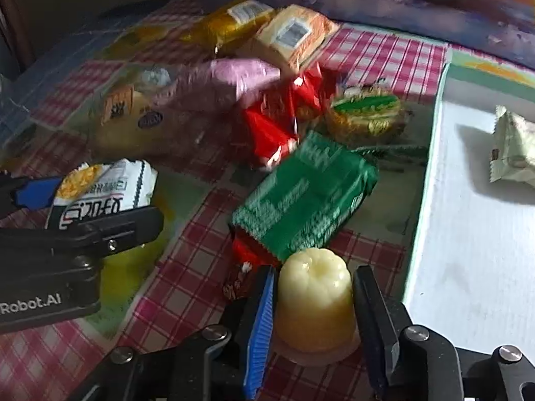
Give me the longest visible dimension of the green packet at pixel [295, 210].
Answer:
Roughly 2.5 in.
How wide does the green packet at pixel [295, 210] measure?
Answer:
The green packet at pixel [295, 210]: about 1.7 in.
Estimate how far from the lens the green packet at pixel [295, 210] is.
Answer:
Somewhere near 5.8 in.
